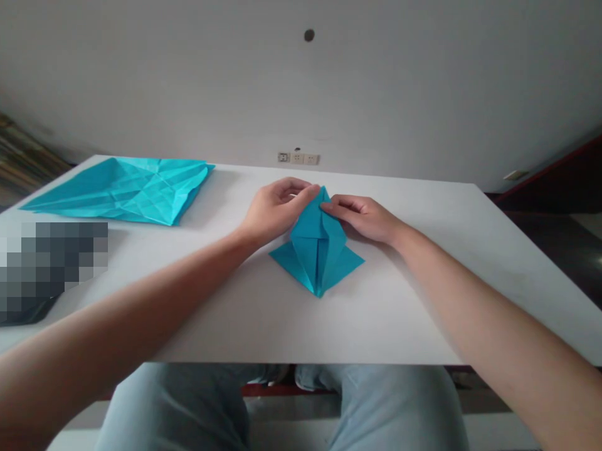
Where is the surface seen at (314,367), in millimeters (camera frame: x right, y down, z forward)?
(41, 570, 578)

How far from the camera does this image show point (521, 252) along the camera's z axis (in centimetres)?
33.4

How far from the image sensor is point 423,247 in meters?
0.248

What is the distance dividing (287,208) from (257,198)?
1.58 inches

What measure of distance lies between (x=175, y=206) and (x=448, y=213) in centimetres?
51.7

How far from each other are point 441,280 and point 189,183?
1.450ft

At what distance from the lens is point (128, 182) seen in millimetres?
365

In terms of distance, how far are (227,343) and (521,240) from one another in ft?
1.729

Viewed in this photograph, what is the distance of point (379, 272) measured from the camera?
28.2cm

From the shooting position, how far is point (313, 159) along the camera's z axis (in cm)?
121.4

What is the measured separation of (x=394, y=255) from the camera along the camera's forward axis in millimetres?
308

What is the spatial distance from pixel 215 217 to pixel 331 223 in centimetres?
19.8

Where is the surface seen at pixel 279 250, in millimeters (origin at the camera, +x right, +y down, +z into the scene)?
(-33, 51, 297)

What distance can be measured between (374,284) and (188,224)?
1.011 ft

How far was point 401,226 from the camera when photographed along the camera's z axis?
265 mm

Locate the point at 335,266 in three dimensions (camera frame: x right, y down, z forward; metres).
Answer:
(0.049, 0.076, 0.270)

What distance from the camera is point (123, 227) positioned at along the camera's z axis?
291 mm

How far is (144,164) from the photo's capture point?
395 mm
